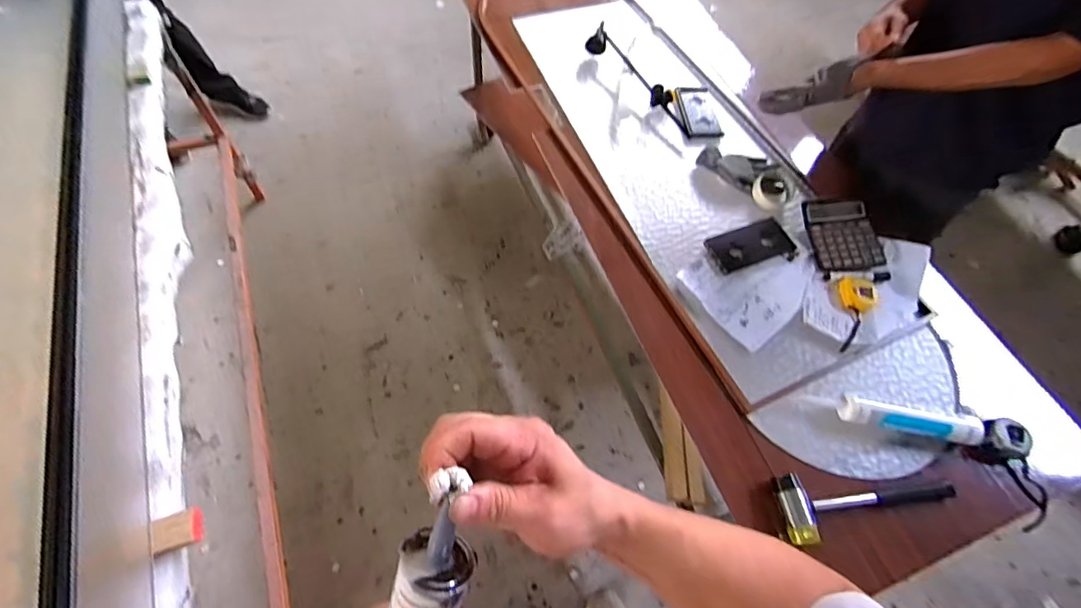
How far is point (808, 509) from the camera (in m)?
0.766
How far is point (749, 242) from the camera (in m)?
1.046
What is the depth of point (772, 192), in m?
1.104
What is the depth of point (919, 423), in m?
0.821
